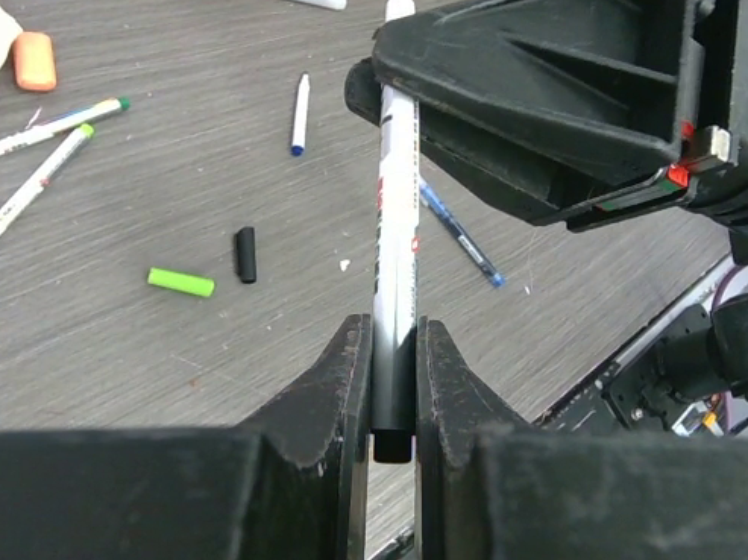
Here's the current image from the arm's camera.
If you packed items into a bag while scanning the picture left to right, would the white pen seen at [34, 187] go in after the blue pen seen at [481, 263]?
1: no
2: yes
1

A mislabeled point sits on the white pen seen at [34, 187] although it was supposed to mark the green cap seen at [161, 278]. Is the mistake an offset to the right or left?
1: left
2: right
1

If the gripper swept sideways toward the green cap seen at [161, 278], which of its sides, left or right, would the gripper reach first, as seen from the camera?
1: right
2: left
1

